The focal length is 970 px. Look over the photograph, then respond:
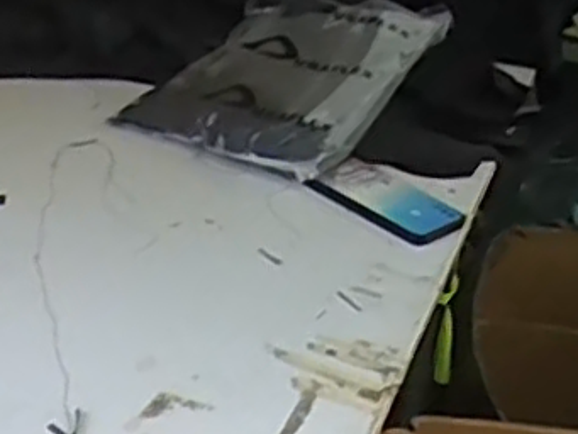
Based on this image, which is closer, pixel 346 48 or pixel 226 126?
pixel 226 126

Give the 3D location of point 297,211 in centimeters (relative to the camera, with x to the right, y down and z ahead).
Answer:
(0.8, -0.6, 94.1)

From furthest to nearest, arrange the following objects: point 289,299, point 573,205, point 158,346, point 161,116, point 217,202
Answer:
point 573,205 > point 161,116 > point 217,202 > point 289,299 > point 158,346

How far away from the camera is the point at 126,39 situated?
3.816ft

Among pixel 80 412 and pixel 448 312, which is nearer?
pixel 80 412

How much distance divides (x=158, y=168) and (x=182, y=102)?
0.115m

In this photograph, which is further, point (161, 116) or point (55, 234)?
point (161, 116)

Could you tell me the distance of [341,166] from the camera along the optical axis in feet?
3.246

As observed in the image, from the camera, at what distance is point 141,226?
884 millimetres

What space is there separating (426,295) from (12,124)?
1.593ft

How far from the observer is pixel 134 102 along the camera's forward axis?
1077mm

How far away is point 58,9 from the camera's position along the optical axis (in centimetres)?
122.3

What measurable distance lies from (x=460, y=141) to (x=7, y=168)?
0.531 metres

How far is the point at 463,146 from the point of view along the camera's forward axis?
115.5cm

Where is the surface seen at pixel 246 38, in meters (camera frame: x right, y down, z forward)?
(-0.048, -0.204, 1.099)

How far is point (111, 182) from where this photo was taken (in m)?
0.939

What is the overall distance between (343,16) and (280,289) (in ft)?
1.382

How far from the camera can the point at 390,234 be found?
93.8 cm

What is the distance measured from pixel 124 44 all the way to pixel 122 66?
2.9 cm

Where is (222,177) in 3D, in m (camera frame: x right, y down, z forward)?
(-0.067, -0.040, 0.972)

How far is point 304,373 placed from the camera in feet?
2.375

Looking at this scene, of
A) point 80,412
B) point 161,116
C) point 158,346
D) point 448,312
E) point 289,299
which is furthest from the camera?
point 448,312

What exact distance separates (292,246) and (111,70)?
406 millimetres
